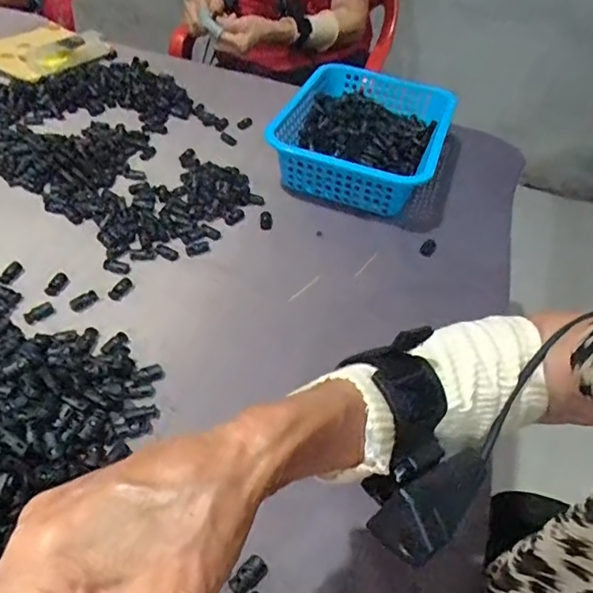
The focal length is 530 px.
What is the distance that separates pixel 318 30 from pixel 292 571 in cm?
94.9

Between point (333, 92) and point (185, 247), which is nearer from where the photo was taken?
point (185, 247)

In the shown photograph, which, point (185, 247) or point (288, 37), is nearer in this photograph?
point (185, 247)

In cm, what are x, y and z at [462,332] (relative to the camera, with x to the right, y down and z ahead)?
(9.6, 2.1, 30.9)

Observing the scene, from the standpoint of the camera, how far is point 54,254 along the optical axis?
0.588 m

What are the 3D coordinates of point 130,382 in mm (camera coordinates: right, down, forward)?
(-151, 78, 480)

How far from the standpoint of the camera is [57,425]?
42.0cm

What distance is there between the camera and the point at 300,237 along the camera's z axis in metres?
0.675

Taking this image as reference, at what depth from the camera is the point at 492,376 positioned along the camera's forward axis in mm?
293

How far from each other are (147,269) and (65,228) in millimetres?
118

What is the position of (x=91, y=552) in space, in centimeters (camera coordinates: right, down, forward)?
(-6.3, 7.8, 16.2)

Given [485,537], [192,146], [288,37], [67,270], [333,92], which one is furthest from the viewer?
[288,37]

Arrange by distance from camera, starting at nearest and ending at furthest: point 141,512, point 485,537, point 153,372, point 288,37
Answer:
point 141,512 → point 485,537 → point 153,372 → point 288,37

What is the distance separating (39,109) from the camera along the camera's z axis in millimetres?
797

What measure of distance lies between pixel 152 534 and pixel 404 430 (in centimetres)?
13.0

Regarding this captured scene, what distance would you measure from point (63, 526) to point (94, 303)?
0.410m

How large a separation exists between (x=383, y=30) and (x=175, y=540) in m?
1.168

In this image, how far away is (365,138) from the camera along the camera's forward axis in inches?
29.77

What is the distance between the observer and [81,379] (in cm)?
46.0

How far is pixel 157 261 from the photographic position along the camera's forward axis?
0.604 m

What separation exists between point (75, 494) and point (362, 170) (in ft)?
1.825

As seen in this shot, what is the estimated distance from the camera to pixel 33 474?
38.6cm

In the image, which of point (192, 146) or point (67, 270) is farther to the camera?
point (192, 146)
